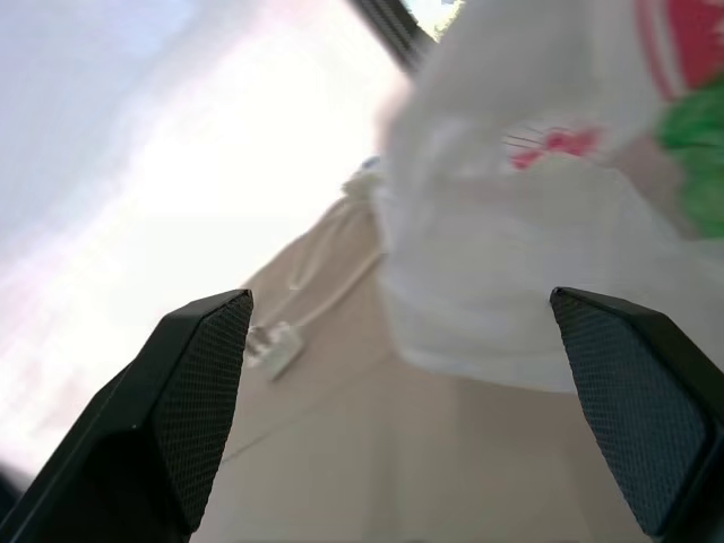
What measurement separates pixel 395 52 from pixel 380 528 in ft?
2.37

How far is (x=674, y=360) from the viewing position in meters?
0.07

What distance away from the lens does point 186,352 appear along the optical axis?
0.07m

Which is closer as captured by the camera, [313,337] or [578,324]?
[578,324]

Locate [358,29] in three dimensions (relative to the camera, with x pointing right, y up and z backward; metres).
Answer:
(-0.008, 0.394, -0.702)

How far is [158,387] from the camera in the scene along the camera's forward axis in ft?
0.20

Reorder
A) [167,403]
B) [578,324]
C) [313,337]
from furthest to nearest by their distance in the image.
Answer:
[313,337] → [578,324] → [167,403]

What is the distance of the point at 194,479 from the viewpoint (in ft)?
0.23

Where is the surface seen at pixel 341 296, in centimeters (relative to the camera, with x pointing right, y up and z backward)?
(-2.1, -1.9, -41.6)

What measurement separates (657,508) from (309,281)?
435 millimetres

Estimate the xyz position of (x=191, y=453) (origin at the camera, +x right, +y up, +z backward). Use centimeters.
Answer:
(-2.7, -2.7, -6.8)

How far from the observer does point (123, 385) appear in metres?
0.06

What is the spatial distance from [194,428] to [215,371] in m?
0.01

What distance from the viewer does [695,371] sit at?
0.212 feet

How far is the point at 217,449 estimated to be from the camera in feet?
0.26

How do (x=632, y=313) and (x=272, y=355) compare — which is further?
(x=272, y=355)

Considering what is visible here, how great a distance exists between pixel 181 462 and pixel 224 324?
2.7cm

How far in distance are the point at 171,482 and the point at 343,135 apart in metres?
0.76

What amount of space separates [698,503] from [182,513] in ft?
0.24

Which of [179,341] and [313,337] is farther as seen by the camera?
[313,337]

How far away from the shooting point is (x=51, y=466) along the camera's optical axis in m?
0.06

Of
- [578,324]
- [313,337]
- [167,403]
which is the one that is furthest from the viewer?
[313,337]

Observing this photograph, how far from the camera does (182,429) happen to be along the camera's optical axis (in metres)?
0.07
